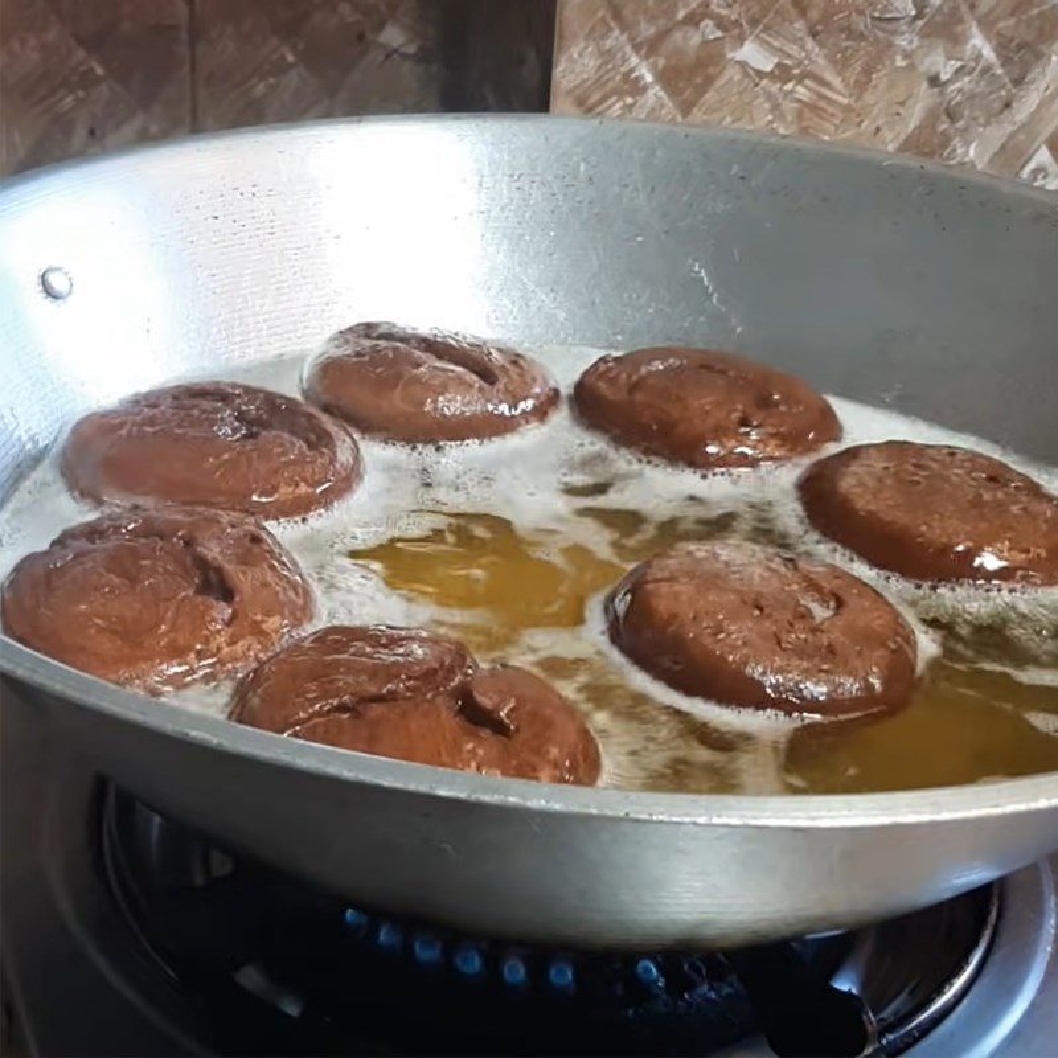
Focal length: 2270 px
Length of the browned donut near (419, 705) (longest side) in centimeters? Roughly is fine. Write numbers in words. nine centimetres
